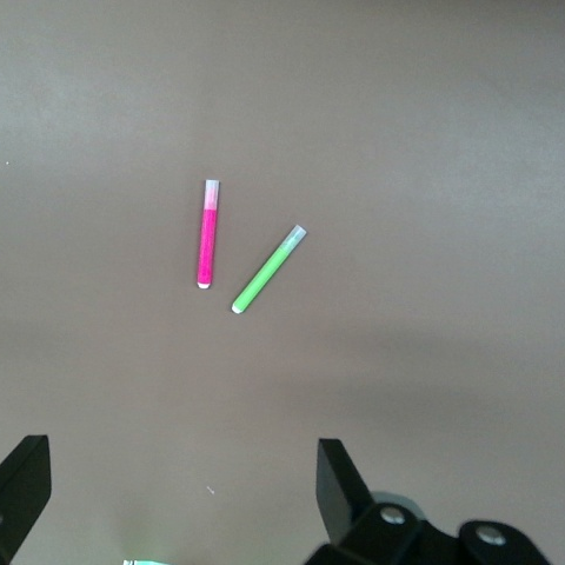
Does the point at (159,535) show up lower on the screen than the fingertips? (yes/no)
yes

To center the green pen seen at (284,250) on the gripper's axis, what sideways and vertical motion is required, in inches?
3.7 inches right, then 2.2 inches up

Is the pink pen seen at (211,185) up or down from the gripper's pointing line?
up

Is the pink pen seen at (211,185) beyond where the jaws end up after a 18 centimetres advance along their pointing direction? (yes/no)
yes

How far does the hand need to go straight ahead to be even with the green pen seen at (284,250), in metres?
0.402 metres

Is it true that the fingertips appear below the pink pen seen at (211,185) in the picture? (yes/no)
yes

